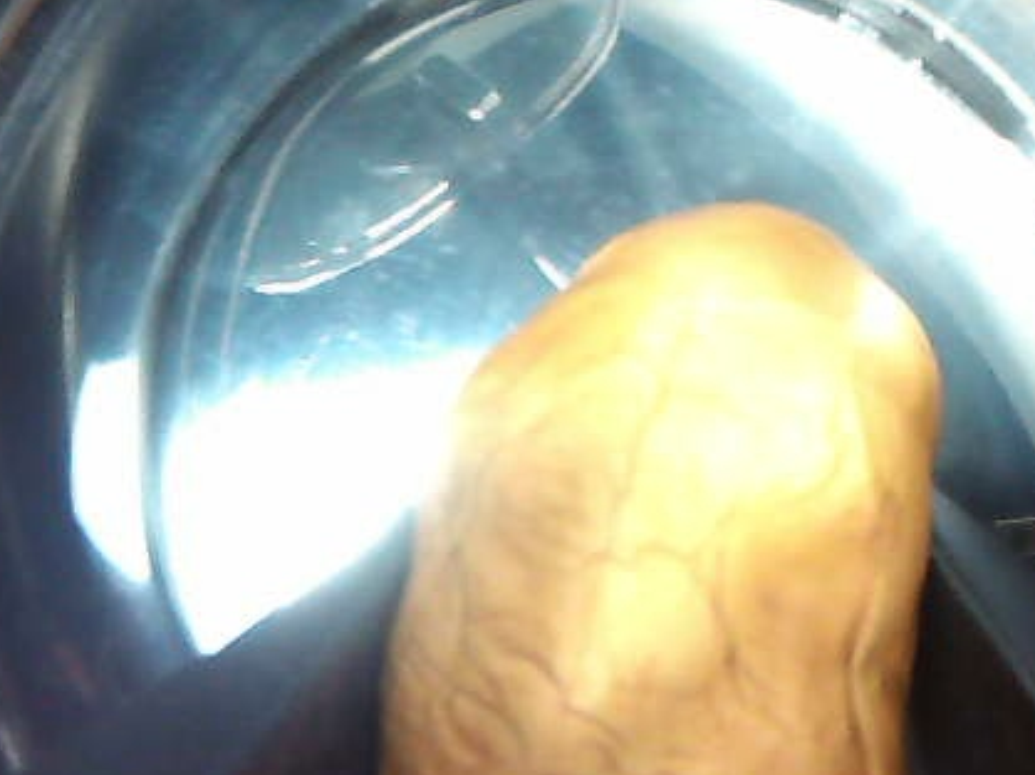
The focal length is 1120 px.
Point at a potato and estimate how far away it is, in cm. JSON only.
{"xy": [654, 632], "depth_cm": 8.0}
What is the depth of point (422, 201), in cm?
15.5
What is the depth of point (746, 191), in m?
0.153
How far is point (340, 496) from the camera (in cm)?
15.4
